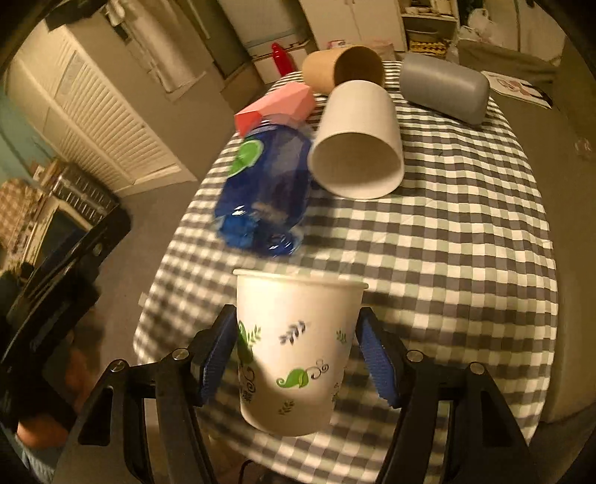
In this image, the depth of the white cup seen at (358, 142) is roughly 0.159 meters.
In this image, the depth of the blue bottle seen at (265, 197) is roughly 0.139 meters.
In this image, the depth of the brown paper cup seen at (343, 69) is roughly 0.247 meters.
In this image, the depth of pixel (289, 302) is roughly 0.081 meters.
In this image, the depth of the checkered tablecloth seen at (466, 231) is roughly 0.142 meters.
In this image, the depth of pixel (454, 299) is roughly 0.126 meters.
Measured from the camera, the grey cup seen at (443, 88) is 0.162 meters away.
In this image, the depth of pixel (285, 130) is roughly 0.164 meters.
